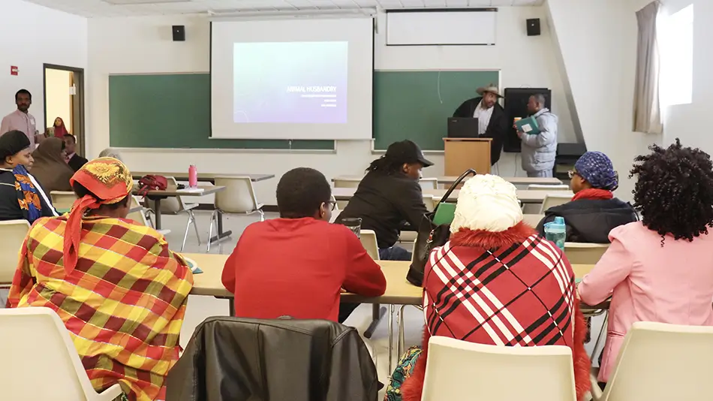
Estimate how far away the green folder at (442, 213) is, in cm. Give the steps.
Endpoints: (434, 214), (454, 213)
Real span ≈ 7.0 cm
Apparent span = sqrt((454 - 434)^2 + (214 - 213)^2) = 20 px
Focal length ≈ 660 px
Distance from the camera = focal length * real span / apparent span = 660 * 7.0 / 20 = 231.0 cm
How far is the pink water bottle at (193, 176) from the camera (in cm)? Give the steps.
Endpoints: (192, 164), (192, 188)
Real span ≈ 22.5 cm
Apparent span = 188 - 164 = 24 px
Distance from the camera = focal length * real span / apparent span = 660 * 22.5 / 24 = 618.8 cm
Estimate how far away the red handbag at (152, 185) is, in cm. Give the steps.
Endpoints: (138, 185), (167, 185)
Real span ≈ 25.4 cm
Apparent span = 167 - 138 = 29 px
Distance from the camera = focal length * real span / apparent span = 660 * 25.4 / 29 = 578.1 cm
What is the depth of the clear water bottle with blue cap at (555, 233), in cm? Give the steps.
Endpoints: (561, 216), (561, 250)
Real span ≈ 13.2 cm
Apparent span = 250 - 216 = 34 px
Distance from the camera = focal length * real span / apparent span = 660 * 13.2 / 34 = 256.2 cm
